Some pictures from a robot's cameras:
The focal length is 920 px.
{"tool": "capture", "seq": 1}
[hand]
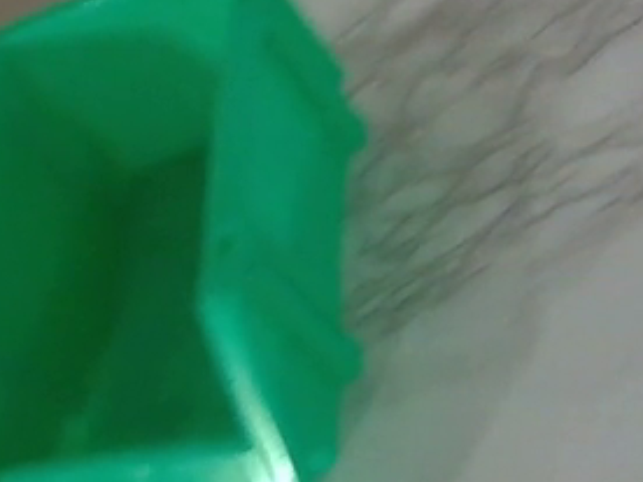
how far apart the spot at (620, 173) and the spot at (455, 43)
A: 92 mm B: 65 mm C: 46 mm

A

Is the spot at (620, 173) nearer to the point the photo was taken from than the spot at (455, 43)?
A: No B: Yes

B

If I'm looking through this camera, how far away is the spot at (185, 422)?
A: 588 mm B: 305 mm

B

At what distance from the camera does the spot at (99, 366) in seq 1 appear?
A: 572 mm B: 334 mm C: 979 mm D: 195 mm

B

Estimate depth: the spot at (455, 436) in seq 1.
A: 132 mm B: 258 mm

B

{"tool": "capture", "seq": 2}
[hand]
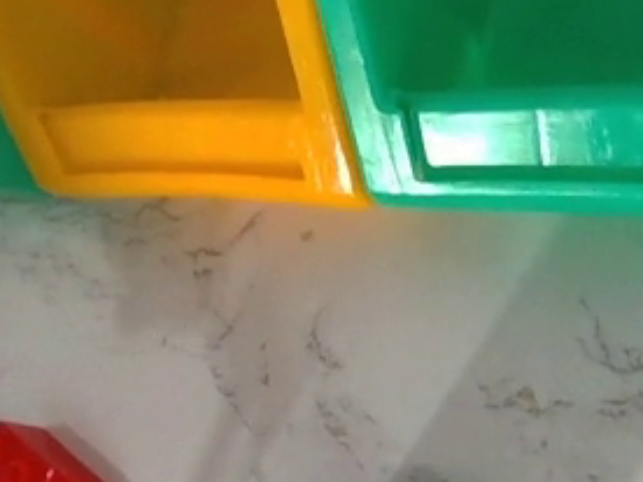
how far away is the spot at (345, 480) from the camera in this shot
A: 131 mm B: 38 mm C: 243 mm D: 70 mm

C

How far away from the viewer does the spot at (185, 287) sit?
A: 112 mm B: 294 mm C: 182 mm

B

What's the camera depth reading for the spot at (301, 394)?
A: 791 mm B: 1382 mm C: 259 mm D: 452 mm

C

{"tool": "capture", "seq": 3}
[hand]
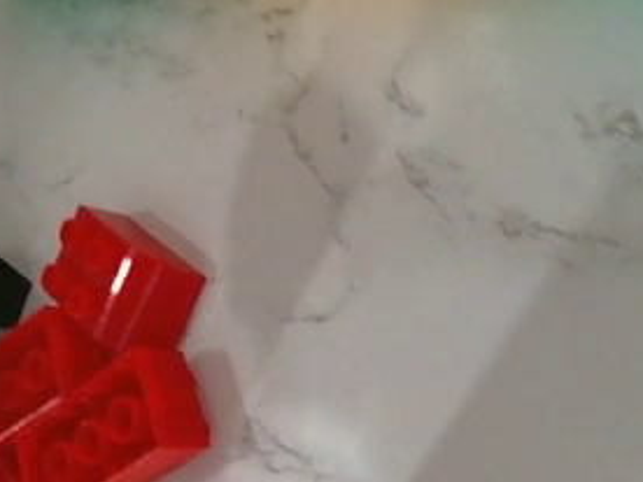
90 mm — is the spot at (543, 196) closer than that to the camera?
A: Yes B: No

B

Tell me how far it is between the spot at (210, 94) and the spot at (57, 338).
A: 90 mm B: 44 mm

A

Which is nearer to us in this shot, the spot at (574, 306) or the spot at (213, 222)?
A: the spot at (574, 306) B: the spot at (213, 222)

A

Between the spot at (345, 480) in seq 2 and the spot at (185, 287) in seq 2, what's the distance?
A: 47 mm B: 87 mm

B

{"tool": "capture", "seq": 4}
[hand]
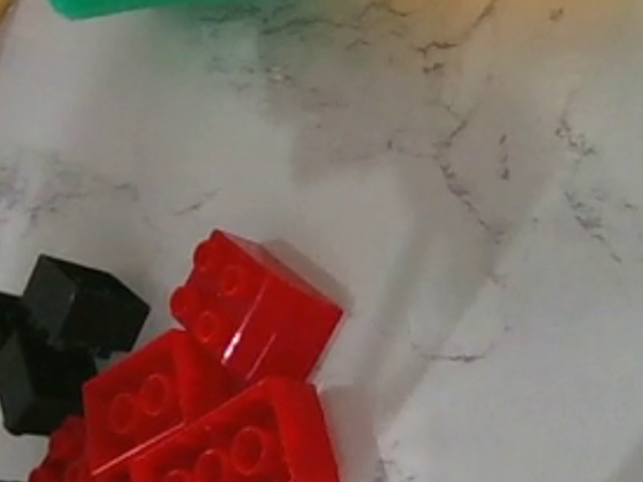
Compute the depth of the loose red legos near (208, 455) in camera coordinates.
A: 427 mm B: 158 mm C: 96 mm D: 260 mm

D

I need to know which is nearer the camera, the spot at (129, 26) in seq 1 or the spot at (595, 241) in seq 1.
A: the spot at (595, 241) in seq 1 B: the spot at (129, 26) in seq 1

A

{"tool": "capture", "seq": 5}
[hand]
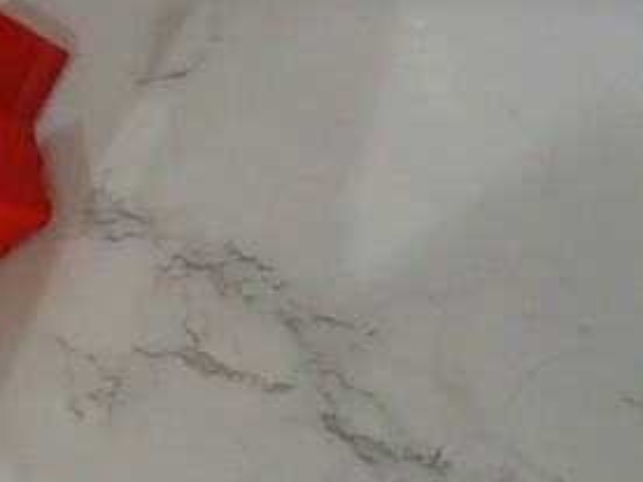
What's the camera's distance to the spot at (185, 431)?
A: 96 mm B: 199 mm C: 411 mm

B

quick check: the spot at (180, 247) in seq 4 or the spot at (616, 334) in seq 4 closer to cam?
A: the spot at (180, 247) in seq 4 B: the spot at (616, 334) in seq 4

B

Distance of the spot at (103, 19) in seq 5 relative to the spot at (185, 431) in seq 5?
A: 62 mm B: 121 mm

B

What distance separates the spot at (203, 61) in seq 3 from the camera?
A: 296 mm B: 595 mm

A

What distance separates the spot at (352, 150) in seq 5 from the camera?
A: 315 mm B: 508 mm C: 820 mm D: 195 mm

D

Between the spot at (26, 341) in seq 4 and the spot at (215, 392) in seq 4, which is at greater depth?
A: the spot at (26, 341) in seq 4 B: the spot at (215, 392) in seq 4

A

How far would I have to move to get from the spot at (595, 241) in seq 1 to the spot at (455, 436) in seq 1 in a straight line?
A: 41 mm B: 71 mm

B

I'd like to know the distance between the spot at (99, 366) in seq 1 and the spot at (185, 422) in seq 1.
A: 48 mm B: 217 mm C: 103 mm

A

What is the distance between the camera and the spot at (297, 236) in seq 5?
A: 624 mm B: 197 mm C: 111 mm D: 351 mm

B

